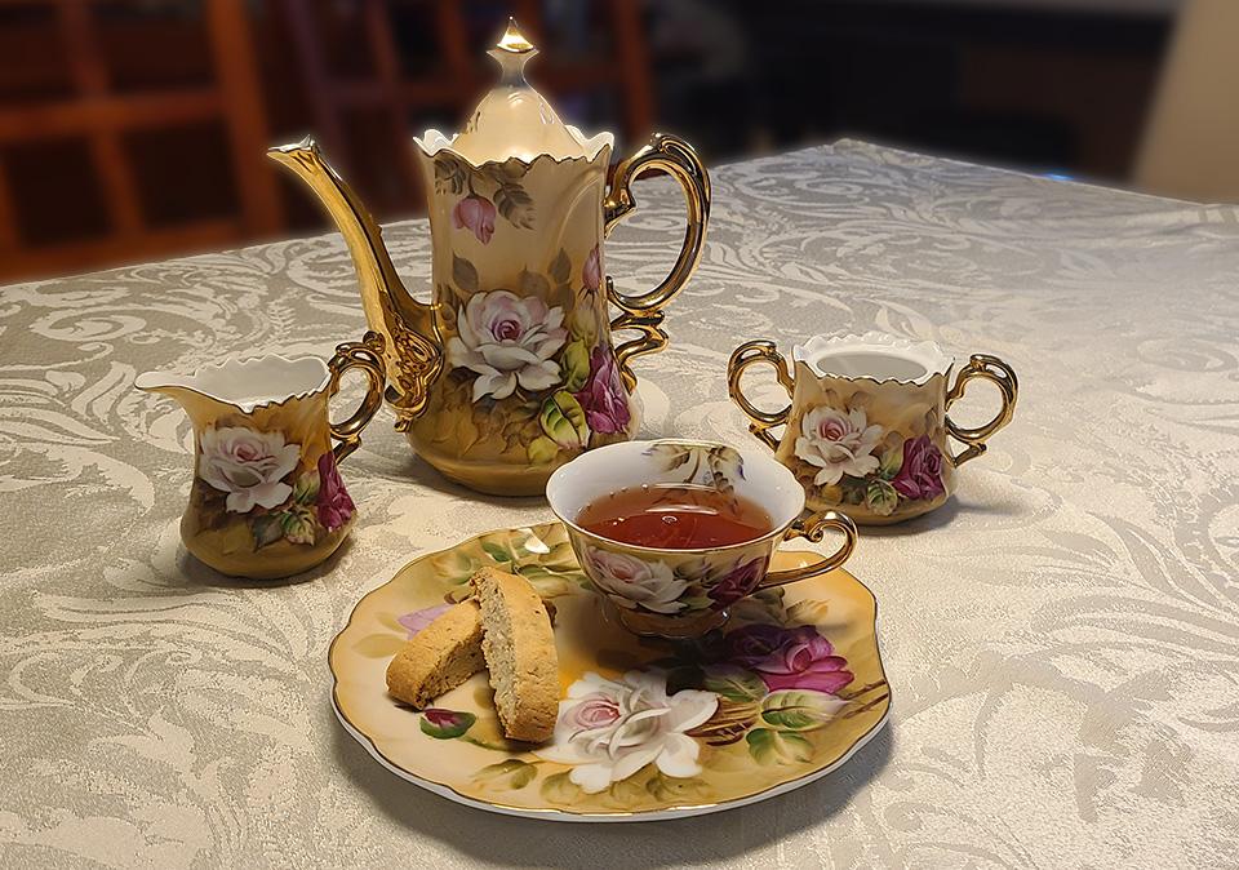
Measure the straight-line distance from the serving plate located at (624,693) to the teacup located at (693,571). In m, please. -> around 0.053 metres
I'm trying to tell which is farther from the camera, the point at (478,453) or the serving plate. -> the point at (478,453)
Tell me the distance from the camera to the point at (251,620). In m, please. -> around 0.822 metres
I want to know how far the teacup located at (693,571) is from the camera. In m, please. -> around 0.759 metres
Which is nearest the camera out of the point at (1007,488) and the broken biscotti piece located at (518,655)? -> the broken biscotti piece located at (518,655)
Please give distance of the broken biscotti piece located at (518,655) from the point at (478,453). In m, please. -> around 0.191 metres
